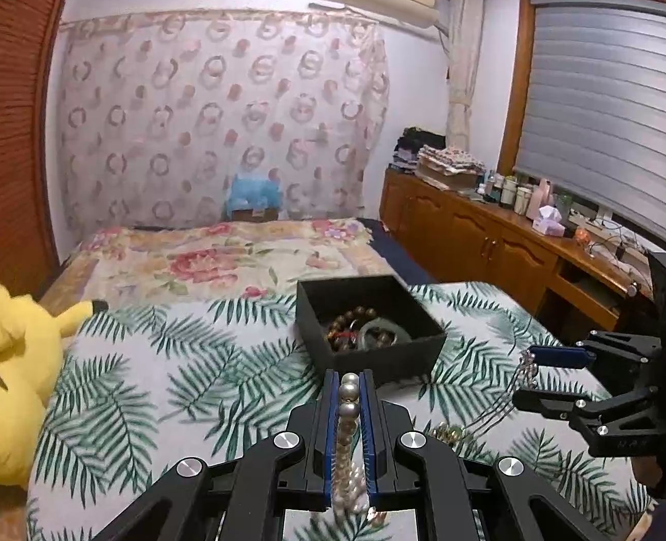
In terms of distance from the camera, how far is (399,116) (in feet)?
7.076

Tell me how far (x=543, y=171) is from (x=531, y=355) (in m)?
1.862

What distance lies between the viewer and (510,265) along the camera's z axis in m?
1.339

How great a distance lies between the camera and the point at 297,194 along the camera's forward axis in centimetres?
217.9

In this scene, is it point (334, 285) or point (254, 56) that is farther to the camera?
point (254, 56)

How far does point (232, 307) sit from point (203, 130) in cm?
182.0

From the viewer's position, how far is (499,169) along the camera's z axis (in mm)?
1789

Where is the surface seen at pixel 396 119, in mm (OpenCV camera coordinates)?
(466, -1154, 2162)

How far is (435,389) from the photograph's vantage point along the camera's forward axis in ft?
1.009

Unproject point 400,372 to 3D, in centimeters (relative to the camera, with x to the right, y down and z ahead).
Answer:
(6.9, 10.5, 30.7)

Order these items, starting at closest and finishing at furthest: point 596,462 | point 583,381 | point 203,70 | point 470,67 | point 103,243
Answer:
1. point 596,462
2. point 583,381
3. point 103,243
4. point 203,70
5. point 470,67

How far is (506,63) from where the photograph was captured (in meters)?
1.558

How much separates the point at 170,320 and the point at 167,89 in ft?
6.236

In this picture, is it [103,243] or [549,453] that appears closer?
[549,453]

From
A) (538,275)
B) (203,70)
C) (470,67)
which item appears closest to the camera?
(538,275)

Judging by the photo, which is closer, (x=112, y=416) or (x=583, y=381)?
(x=112, y=416)

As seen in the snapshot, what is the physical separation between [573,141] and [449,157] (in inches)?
30.96

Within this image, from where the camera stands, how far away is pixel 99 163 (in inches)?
61.32

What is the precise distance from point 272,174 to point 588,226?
6.472 feet

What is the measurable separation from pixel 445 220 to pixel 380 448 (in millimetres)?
1849

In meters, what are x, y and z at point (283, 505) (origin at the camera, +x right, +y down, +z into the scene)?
(-0.014, 0.059, 0.063)

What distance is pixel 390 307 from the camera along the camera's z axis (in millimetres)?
403

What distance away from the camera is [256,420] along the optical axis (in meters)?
0.252
